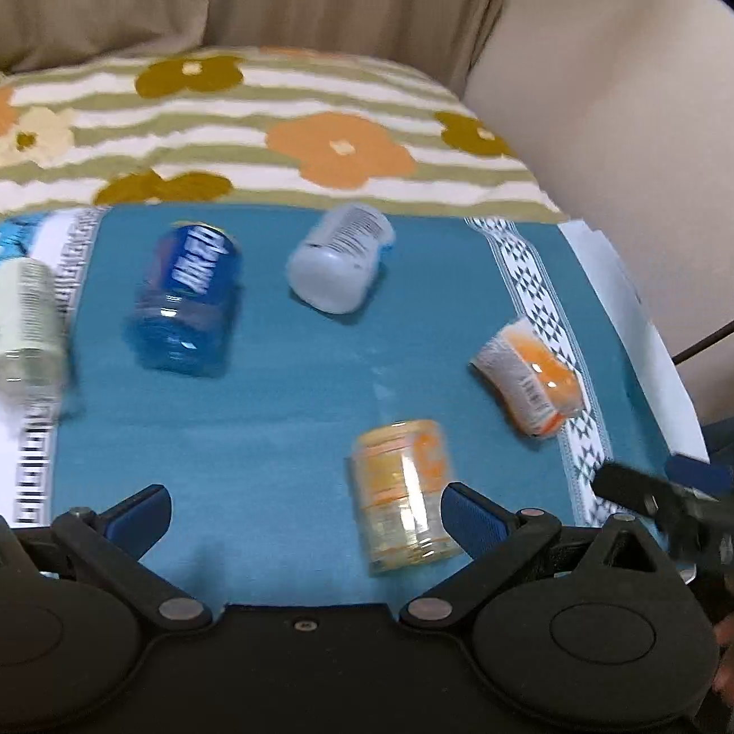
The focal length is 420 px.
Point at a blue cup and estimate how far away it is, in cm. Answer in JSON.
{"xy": [185, 300], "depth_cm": 23.8}
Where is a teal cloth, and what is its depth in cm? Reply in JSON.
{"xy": [270, 396], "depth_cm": 28.5}
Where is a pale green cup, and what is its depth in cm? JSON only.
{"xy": [27, 322], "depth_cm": 21.7}
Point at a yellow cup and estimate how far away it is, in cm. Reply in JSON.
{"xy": [402, 492], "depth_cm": 21.3}
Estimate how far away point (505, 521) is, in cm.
9.7
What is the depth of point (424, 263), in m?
0.374
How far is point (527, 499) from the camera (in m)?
0.286
